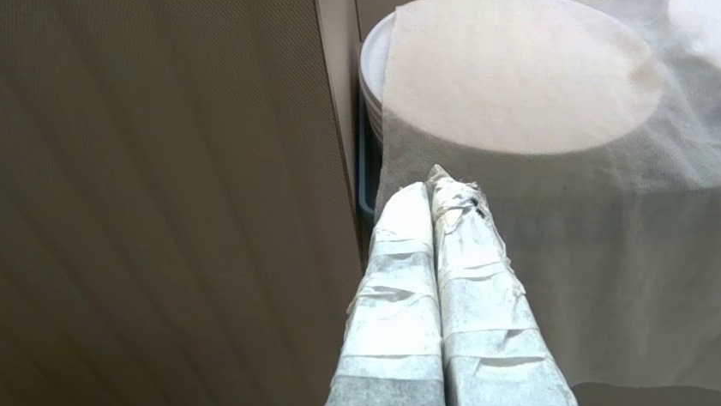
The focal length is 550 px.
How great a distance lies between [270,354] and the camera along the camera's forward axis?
47.3cm

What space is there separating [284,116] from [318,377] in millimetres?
284

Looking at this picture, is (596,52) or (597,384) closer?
(596,52)

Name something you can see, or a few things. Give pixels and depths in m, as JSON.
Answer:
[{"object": "white cloth", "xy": [692, 258], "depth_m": 0.404}]

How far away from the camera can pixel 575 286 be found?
421mm

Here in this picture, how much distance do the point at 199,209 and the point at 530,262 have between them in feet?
0.783

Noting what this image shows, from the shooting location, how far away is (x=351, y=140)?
36.5 cm

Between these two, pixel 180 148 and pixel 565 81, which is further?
pixel 565 81

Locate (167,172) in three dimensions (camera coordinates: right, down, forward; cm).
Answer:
(-11.6, -1.8, 33.6)

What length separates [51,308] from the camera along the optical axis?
1.413 ft

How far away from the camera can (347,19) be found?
0.419 metres

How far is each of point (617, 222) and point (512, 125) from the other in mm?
102

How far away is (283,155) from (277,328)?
0.586 feet

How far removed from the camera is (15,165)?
334mm

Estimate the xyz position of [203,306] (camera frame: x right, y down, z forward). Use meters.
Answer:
(-0.121, 0.080, 0.427)

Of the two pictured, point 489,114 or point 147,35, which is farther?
point 489,114

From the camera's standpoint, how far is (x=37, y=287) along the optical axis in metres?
0.412

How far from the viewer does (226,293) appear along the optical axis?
1.367 ft
